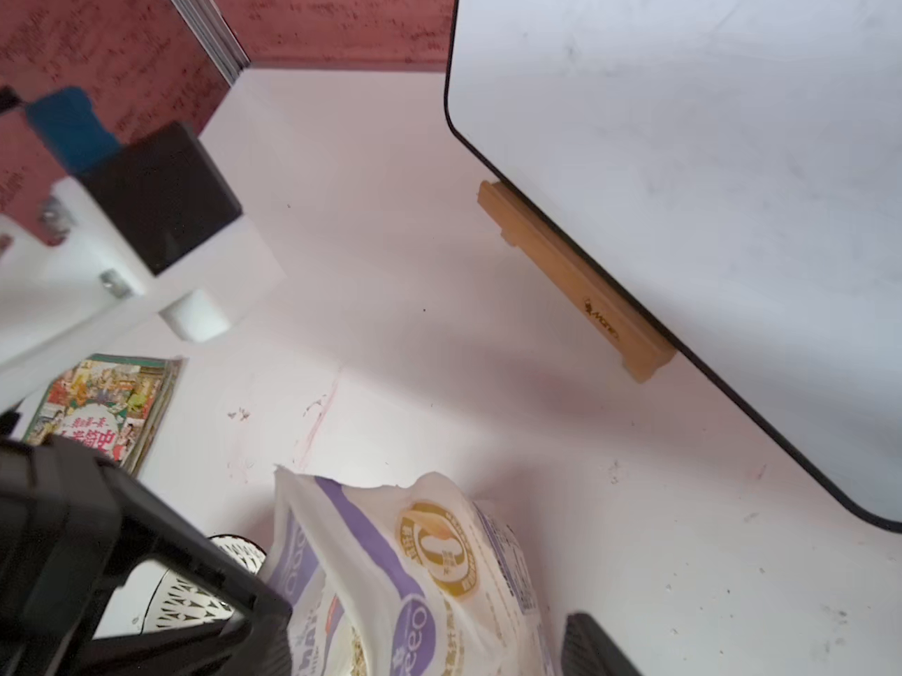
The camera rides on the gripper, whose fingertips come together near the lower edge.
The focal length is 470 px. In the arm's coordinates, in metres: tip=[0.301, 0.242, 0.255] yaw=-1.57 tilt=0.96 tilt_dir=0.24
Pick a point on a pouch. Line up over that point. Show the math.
Pouch: pixel (454, 568)
Going straight down, the gripper lands at: (513, 635)
Gap right in the picture: about -0.018 m
Gap up in the picture: about 0.022 m
Picture right, in the arm's axes = (cos(yaw), sin(yaw)) = (cos(-1.57), sin(-1.57)) = (0.001, -1.000)
Picture up, in the arm's axes = (-sin(yaw), cos(yaw)) = (1.000, 0.001)
Move = gap right * picture right + gap up * picture up = -0.018 * (0.001, -1.000) + 0.022 * (1.000, 0.001) = (0.022, 0.018) m
Goal = tip + move = (0.301, 0.242) + (0.022, 0.018) = (0.323, 0.260) m
Distance to move = sqrt(0.022^2 + 0.018^2) = 0.028 m
Lined up before the move (within 0.02 m)? 0.028 >= 0.02, so no
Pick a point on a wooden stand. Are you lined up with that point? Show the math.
Wooden stand: pixel (569, 276)
Going straight down, the gripper lands at: (513, 635)
Gap right in the picture: about 0.045 m
Gap up in the picture: about 0.209 m
Picture right, in the arm's axes = (cos(yaw), sin(yaw)) = (cos(-1.57), sin(-1.57)) = (0.001, -1.000)
Picture up, in the arm's axes = (-sin(yaw), cos(yaw)) = (1.000, 0.001)
Move = gap right * picture right + gap up * picture up = 0.045 * (0.001, -1.000) + 0.209 * (1.000, 0.001) = (0.209, -0.045) m
Goal = tip + move = (0.301, 0.242) + (0.209, -0.045) = (0.510, 0.197) m
Distance to move = sqrt(0.209^2 + (-0.045)^2) = 0.214 m
Lined up (within 0.02 m)? 0.214 >= 0.02, so no
